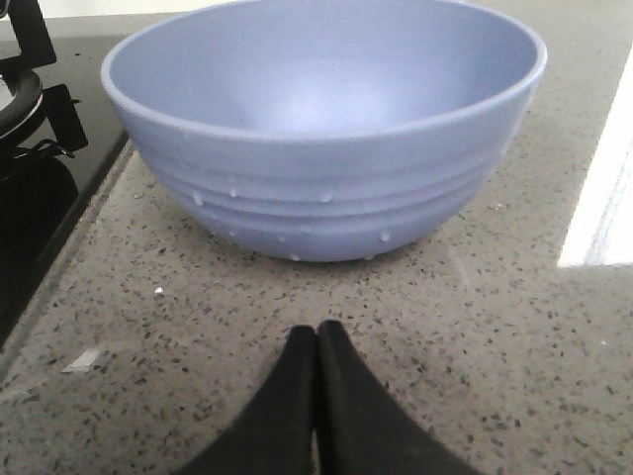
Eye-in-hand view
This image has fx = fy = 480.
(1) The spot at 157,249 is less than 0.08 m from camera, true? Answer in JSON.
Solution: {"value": false}
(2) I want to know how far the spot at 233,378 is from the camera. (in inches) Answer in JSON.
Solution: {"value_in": 5.9}
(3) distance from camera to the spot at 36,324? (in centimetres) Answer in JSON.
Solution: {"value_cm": 17.1}
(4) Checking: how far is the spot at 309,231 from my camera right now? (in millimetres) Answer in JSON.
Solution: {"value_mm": 139}
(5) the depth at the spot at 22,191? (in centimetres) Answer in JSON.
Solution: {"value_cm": 23.2}
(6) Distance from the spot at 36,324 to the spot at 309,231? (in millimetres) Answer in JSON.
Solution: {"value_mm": 106}
